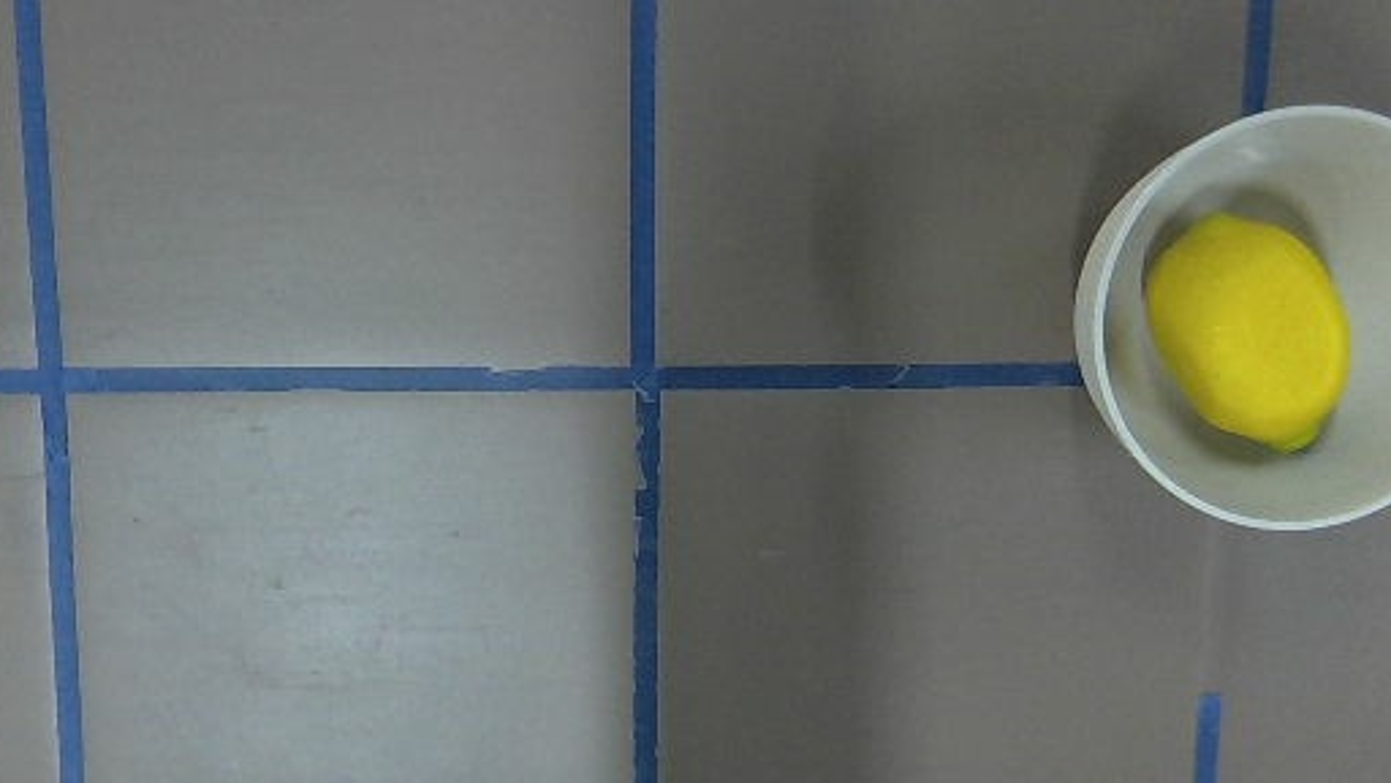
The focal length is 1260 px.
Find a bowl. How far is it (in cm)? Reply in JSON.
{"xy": [1343, 178], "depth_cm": 47.1}
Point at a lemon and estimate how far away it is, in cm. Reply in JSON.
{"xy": [1248, 316], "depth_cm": 45.5}
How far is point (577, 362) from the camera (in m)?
0.51
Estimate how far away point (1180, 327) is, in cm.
46.5
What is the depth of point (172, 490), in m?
0.51
